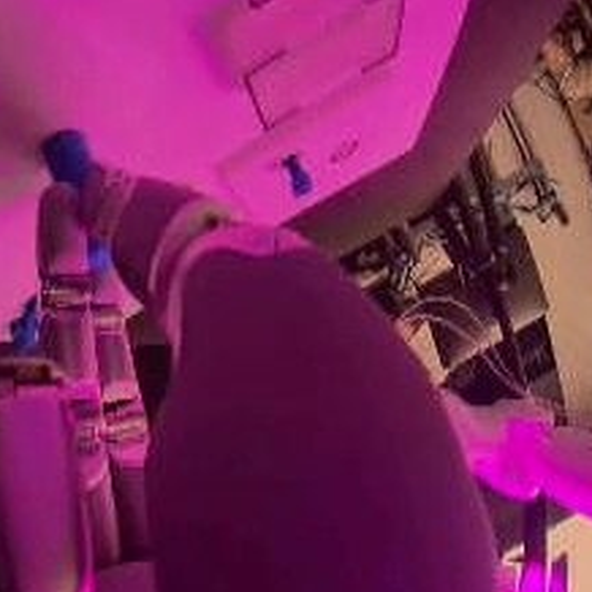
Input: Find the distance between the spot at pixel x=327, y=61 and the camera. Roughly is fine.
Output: ~14 cm.
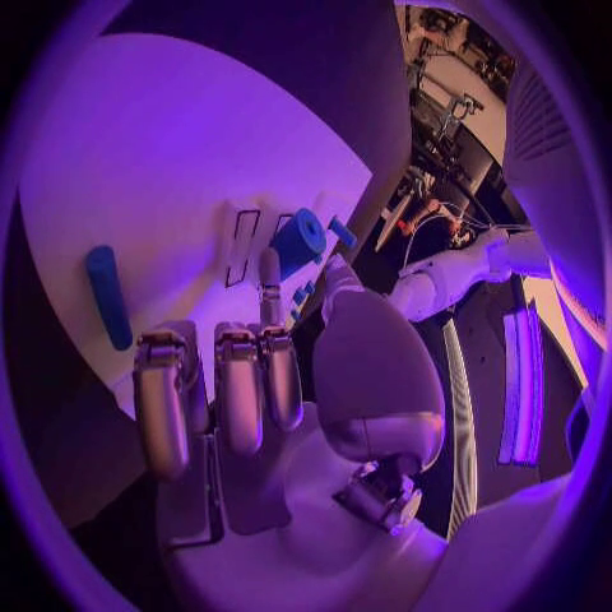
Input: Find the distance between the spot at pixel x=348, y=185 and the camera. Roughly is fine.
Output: ~23 cm.
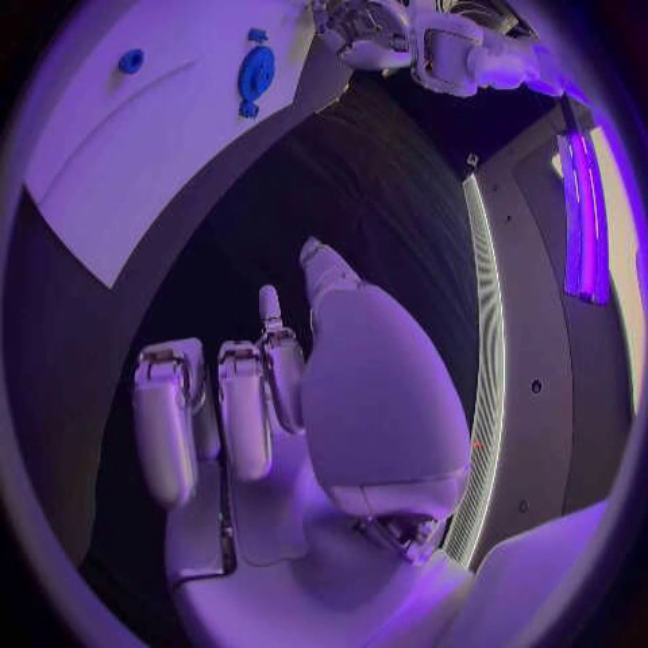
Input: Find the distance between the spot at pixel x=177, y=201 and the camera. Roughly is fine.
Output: ~16 cm.
